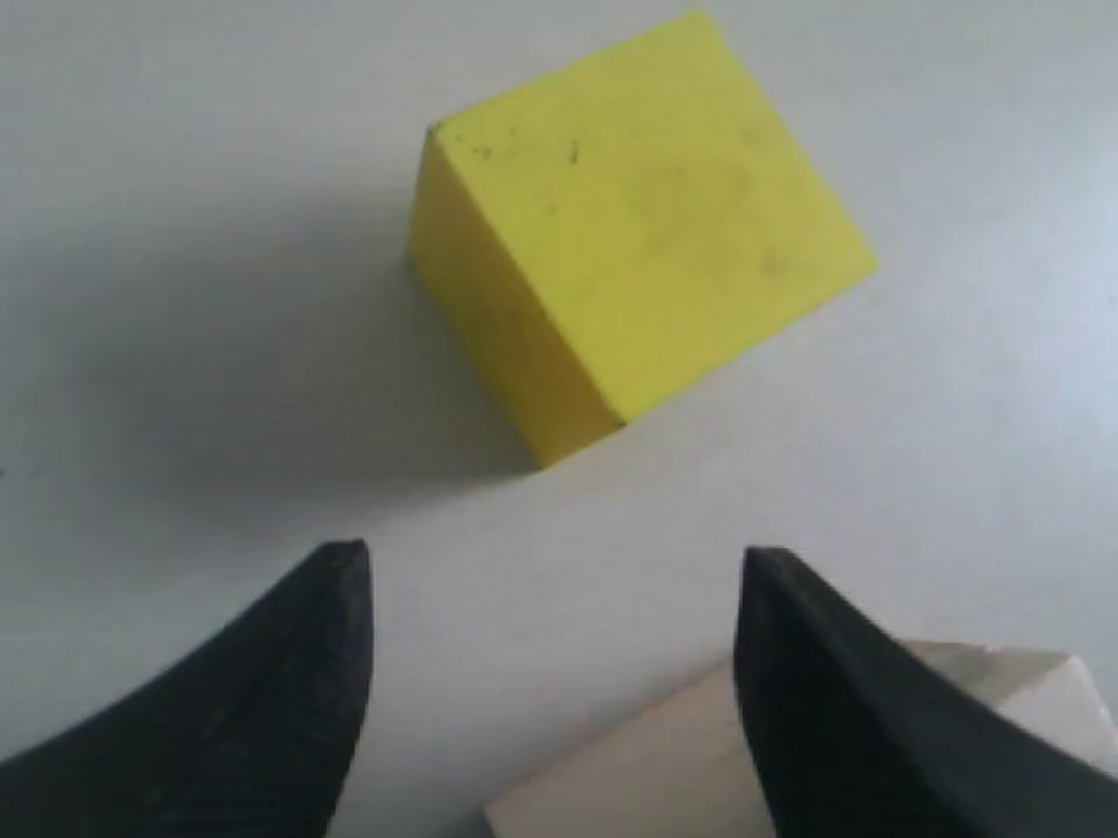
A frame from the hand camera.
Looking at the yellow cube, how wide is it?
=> 78 mm or so.
